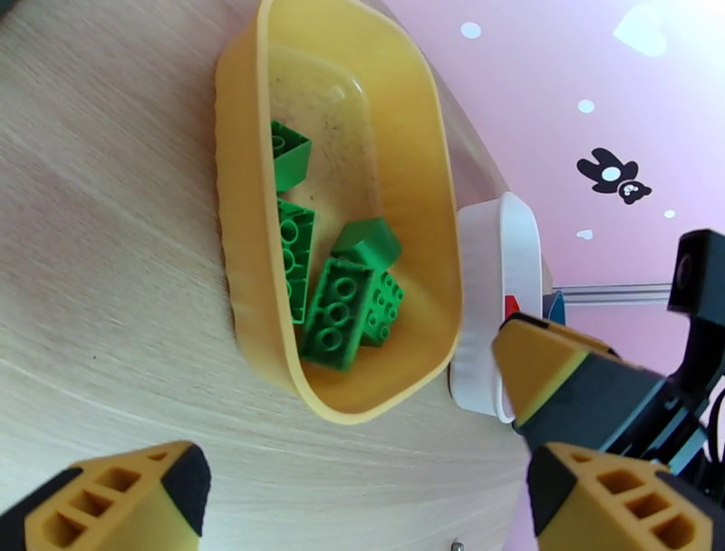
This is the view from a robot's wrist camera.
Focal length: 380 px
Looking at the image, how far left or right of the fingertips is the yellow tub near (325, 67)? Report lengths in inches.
1.2 left
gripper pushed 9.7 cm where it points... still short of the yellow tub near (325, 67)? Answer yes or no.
Yes.
